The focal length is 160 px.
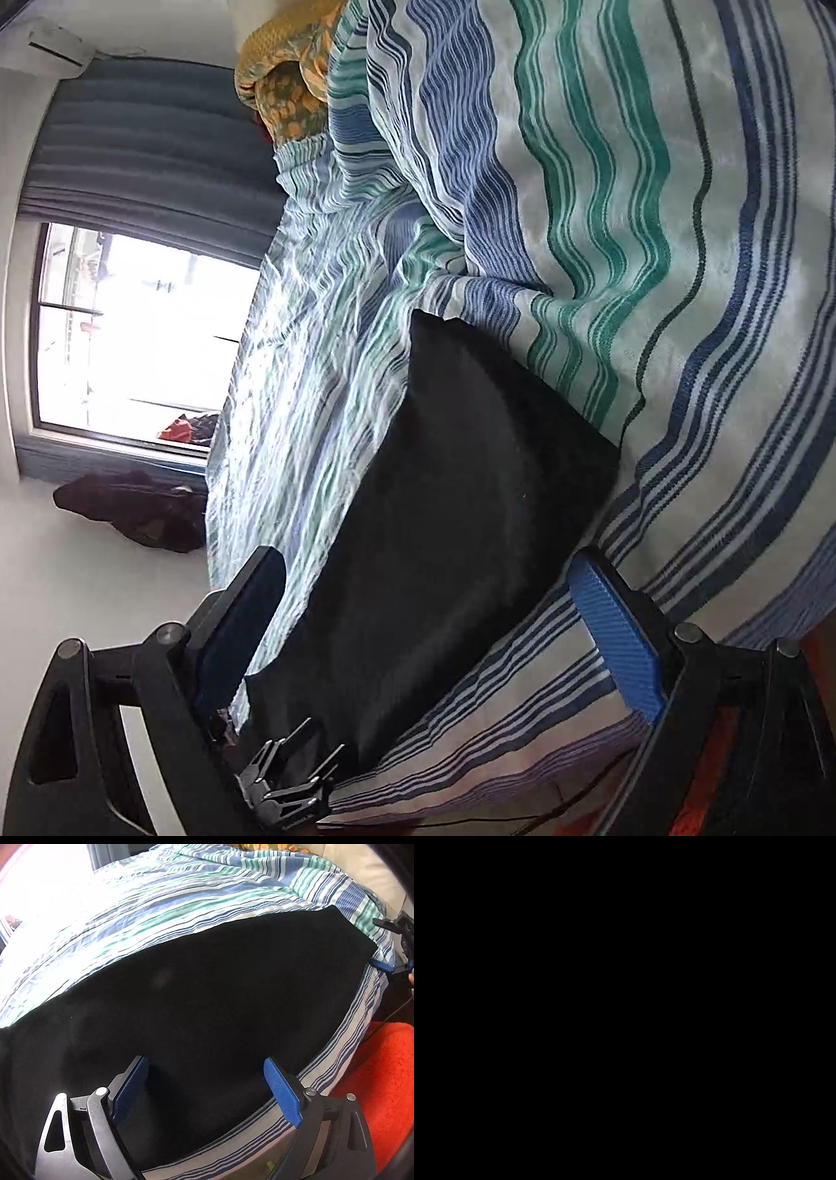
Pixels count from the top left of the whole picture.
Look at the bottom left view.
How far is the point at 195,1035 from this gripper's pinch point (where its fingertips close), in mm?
21

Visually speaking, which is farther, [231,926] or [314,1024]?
[231,926]

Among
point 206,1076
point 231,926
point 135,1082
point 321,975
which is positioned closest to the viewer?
point 135,1082

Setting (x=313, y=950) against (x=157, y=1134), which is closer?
(x=157, y=1134)

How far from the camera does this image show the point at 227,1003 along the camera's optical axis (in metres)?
0.14

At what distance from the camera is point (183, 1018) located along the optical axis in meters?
0.14

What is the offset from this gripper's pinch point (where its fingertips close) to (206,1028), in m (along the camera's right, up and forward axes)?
(0.001, 0.025, 0.003)

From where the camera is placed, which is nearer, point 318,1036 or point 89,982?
point 318,1036

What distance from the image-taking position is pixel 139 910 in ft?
0.83

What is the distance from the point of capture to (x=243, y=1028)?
132mm

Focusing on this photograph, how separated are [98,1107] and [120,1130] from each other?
2.95 inches

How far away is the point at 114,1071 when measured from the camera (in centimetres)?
11.9

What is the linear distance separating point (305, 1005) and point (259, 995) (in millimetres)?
52

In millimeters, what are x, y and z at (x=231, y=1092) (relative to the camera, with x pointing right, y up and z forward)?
(20, -58, 112)

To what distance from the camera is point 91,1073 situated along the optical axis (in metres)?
0.12

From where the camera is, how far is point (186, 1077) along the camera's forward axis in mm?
118

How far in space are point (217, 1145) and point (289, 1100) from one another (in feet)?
0.24

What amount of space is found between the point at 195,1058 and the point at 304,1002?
11.9 centimetres

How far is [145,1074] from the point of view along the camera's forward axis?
0.11 metres

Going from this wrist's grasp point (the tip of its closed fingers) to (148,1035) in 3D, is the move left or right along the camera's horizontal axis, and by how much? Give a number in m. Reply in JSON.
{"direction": "left", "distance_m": 0.049}

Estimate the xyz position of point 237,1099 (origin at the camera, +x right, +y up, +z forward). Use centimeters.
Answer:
(2.5, -6.4, 11.0)

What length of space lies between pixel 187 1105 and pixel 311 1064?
115 mm

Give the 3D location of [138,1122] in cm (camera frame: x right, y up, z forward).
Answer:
(-5.6, -8.8, 10.3)

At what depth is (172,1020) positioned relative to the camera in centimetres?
13.7

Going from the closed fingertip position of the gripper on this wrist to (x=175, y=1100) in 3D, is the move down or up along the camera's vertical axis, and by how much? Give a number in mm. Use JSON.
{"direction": "down", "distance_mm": 31}

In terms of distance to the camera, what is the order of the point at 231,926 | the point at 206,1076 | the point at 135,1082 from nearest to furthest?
the point at 135,1082
the point at 206,1076
the point at 231,926

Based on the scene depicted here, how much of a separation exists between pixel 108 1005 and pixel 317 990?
0.748 feet
